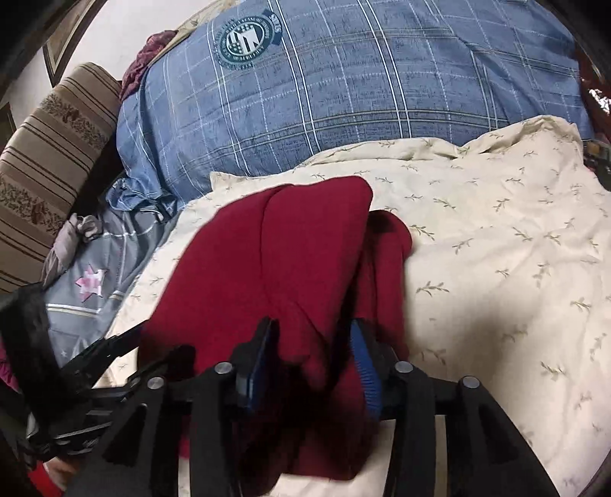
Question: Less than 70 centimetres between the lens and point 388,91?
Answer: Yep

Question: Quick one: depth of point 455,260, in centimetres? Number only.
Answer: 16.4

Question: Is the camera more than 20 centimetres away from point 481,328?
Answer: Nope

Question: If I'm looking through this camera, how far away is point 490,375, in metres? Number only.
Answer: 0.098

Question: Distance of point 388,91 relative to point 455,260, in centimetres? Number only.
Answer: 28.8

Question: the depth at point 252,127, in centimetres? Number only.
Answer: 37.5

